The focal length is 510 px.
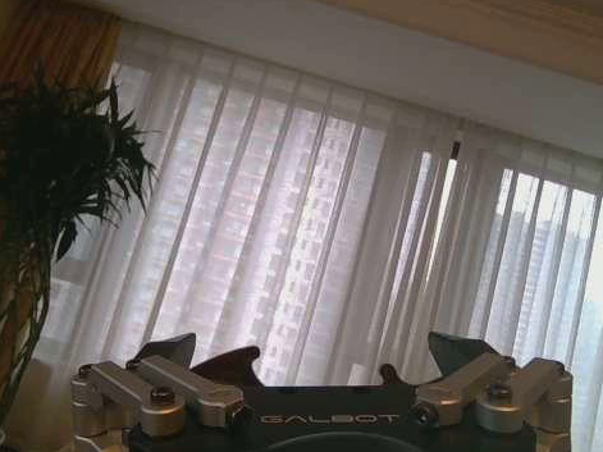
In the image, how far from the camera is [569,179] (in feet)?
9.53

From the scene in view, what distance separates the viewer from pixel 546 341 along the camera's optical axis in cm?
274.8

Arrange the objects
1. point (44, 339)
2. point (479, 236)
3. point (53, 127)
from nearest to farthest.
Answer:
point (53, 127), point (44, 339), point (479, 236)

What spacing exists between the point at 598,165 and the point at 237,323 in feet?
7.31

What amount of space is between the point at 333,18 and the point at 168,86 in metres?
1.13

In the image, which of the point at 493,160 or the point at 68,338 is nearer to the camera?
the point at 68,338

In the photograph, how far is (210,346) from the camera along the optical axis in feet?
8.41

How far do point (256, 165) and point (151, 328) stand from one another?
100.9cm

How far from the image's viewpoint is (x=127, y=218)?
8.646 feet

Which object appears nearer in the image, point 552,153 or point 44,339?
point 44,339

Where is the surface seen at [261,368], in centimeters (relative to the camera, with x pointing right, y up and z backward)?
(-20.2, -71.8, -254.7)

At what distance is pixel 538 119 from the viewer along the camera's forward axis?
2.44m

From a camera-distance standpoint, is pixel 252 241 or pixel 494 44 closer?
pixel 494 44

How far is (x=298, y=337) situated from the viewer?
102.92 inches

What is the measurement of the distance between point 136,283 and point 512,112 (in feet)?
6.73

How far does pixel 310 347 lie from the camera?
261.3 cm

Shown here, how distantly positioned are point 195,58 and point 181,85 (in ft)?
0.57

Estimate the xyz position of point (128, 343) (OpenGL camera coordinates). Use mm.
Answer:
(-875, -595, -2524)

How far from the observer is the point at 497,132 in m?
2.91

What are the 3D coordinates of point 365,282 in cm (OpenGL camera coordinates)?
(33.8, -29.8, -269.4)

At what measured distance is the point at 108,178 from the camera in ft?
6.57

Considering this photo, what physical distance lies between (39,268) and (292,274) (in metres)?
1.22

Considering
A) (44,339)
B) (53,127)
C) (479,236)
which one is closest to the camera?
(53,127)
